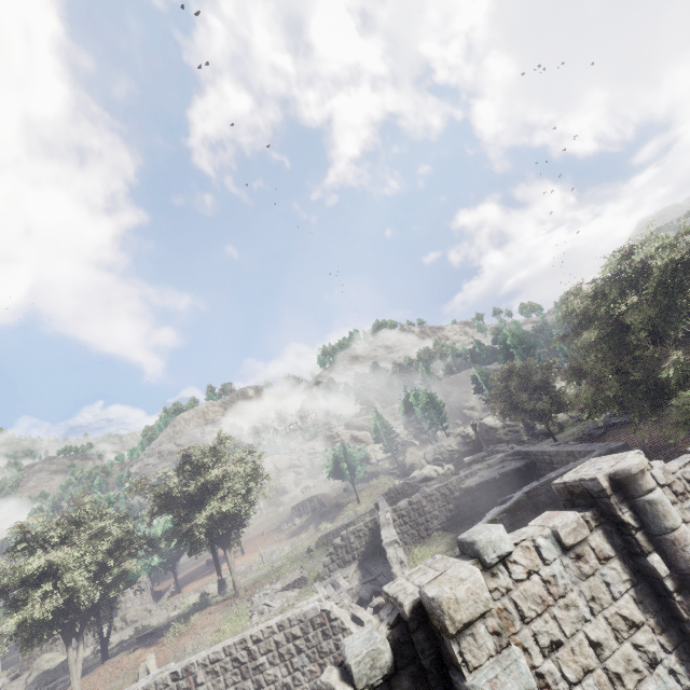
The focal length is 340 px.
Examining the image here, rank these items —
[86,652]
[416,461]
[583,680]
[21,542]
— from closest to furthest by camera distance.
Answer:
[583,680]
[21,542]
[86,652]
[416,461]

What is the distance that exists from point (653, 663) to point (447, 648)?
382cm

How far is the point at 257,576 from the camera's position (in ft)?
98.8

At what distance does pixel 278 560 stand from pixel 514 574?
37333 mm

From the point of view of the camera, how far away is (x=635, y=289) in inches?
482

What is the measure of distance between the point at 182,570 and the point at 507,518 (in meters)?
69.5

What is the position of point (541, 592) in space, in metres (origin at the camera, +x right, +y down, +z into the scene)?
(3.25, 4.09, 5.71)

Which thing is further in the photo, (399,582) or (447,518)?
(447,518)

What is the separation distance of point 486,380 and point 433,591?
233ft

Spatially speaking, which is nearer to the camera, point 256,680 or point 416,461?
point 256,680

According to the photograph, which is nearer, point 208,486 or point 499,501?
point 499,501

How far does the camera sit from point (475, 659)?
4.34m

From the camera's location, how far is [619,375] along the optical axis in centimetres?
1266

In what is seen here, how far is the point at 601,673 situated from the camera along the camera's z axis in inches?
210

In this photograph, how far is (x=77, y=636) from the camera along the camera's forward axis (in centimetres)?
2069

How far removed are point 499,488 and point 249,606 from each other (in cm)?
1685

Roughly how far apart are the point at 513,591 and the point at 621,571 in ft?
6.84

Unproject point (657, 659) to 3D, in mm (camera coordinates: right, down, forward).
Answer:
(4990, 5024, 5516)

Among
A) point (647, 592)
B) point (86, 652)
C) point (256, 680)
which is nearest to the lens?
point (647, 592)

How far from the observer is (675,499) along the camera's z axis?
6418 mm

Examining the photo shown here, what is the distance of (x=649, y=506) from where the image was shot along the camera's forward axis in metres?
6.08

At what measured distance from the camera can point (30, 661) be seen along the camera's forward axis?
34.7 m

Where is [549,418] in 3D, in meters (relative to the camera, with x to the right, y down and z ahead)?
(15.62, 5.65, 26.38)
